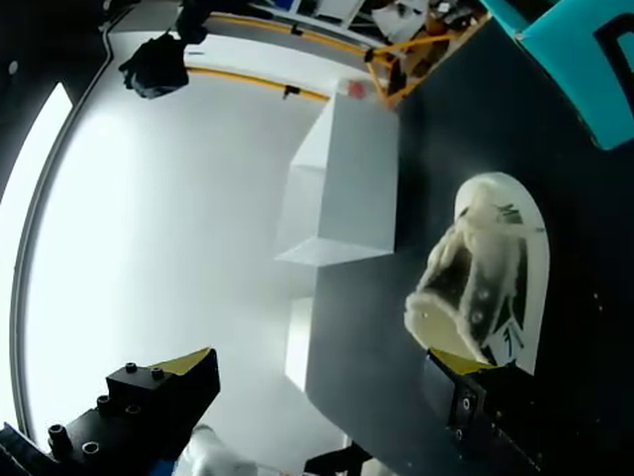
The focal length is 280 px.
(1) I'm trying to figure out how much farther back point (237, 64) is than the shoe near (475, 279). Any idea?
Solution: 1.85 m
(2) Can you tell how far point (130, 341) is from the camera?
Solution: 1.36 m
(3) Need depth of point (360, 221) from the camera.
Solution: 0.46 m
